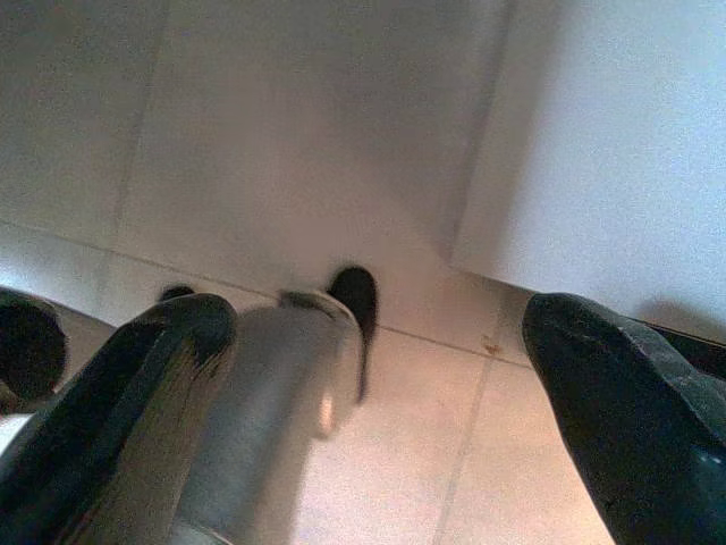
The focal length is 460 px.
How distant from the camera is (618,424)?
71 millimetres

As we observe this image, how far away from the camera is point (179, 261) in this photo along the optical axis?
66.3cm

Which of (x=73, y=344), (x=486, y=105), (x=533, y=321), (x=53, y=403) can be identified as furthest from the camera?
(x=486, y=105)

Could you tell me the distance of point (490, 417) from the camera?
0.617 m

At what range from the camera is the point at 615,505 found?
7.3 cm

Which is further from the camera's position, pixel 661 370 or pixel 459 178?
pixel 459 178

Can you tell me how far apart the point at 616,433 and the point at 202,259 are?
0.647 metres

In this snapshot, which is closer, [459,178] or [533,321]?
[533,321]

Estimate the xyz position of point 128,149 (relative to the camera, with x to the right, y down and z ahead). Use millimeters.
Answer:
(-338, -171, 662)

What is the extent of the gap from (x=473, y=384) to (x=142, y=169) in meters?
0.556

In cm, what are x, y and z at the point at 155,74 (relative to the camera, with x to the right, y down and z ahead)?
(-29.4, -27.5, 65.1)

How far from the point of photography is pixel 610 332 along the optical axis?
7.5 cm

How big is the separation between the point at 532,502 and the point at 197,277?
0.556 m

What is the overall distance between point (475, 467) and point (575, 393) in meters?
0.608

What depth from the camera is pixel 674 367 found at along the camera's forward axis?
0.066 m

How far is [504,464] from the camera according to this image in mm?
617

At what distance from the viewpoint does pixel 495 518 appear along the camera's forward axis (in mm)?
625

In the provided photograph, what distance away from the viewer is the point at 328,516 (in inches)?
26.19

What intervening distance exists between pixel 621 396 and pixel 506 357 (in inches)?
22.25

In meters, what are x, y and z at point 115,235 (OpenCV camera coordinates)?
(-0.364, -0.047, 0.674)

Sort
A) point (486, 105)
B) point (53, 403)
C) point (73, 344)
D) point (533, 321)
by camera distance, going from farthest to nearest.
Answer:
point (486, 105) > point (73, 344) > point (533, 321) > point (53, 403)

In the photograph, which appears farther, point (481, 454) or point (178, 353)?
point (481, 454)

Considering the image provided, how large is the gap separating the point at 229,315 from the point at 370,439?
0.601 metres
